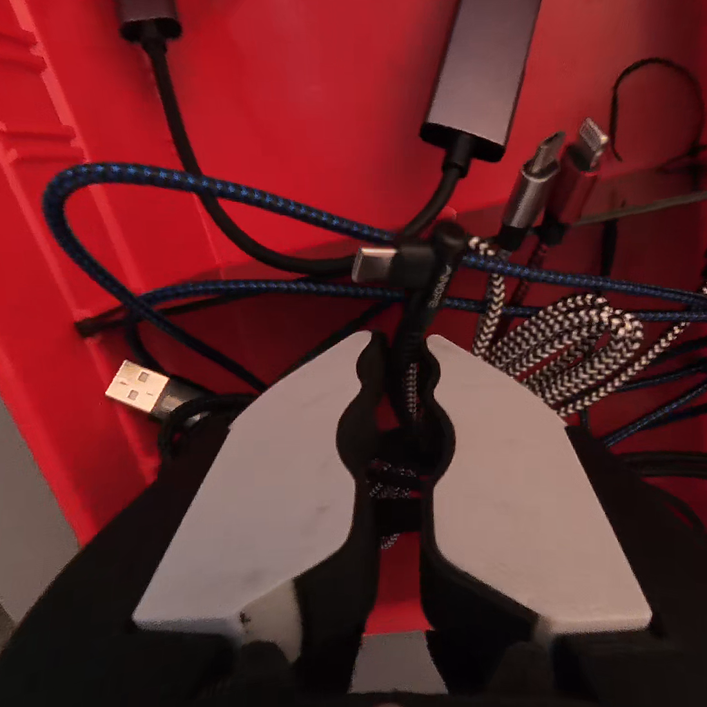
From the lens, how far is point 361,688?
0.940 ft

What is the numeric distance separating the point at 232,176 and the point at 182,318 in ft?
0.183

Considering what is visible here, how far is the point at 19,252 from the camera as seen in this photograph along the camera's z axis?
13.3cm

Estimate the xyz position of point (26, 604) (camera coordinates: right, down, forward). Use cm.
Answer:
(-17.6, 13.8, 29.9)

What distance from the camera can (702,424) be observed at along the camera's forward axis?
20.1 centimetres

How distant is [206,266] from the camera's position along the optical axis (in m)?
0.204

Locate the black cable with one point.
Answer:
(412, 332)

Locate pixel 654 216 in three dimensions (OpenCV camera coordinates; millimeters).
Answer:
(111, -50, 181)

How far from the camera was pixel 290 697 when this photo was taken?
5.3 cm

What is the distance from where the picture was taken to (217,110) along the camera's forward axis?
0.194 meters

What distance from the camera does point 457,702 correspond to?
5.0cm

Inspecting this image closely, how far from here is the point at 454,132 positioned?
0.126m
